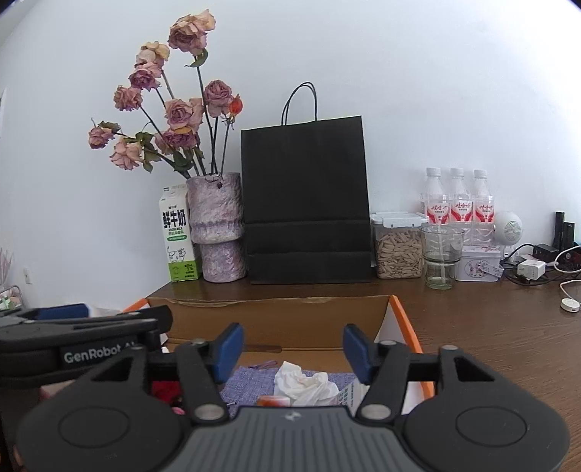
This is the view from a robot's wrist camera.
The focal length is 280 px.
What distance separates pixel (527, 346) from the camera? ~9.7in
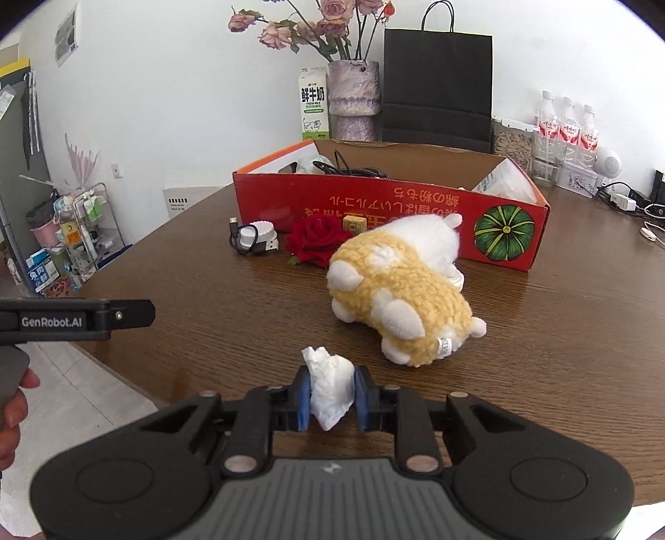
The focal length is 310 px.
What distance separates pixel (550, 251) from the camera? ~11.7in
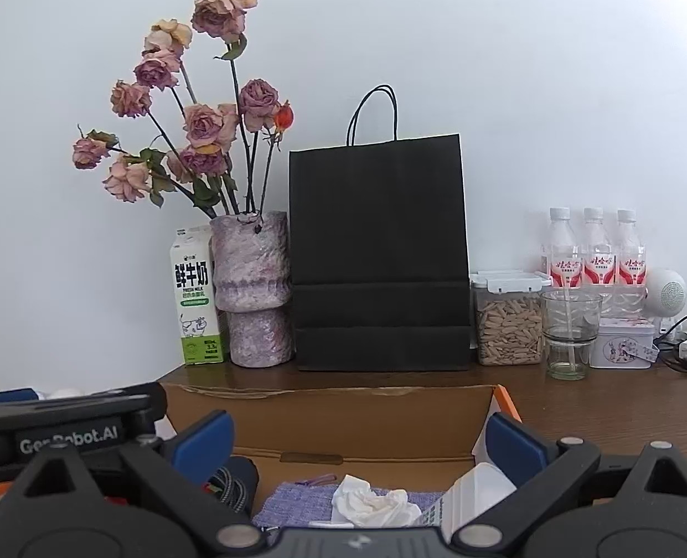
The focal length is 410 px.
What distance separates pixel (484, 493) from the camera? ~5.9in
